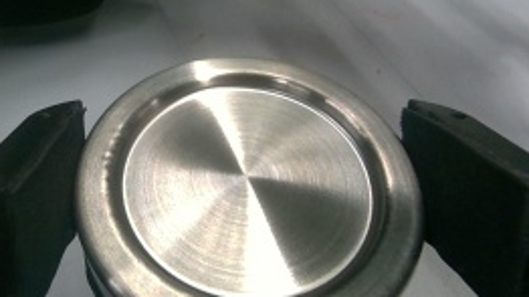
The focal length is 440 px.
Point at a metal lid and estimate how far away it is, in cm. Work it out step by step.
Location: (249, 201)
Opposite edges: (77, 202), (418, 202)
Span in the image = 418 − 77 = 341 px
True span ≈ 5.9 cm
Distance = focal length × true span ÷ span in the image = 440 × 5.9 ÷ 341 = 7.6 cm
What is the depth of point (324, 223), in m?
0.07
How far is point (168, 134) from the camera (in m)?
0.08
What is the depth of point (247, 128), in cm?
8.4
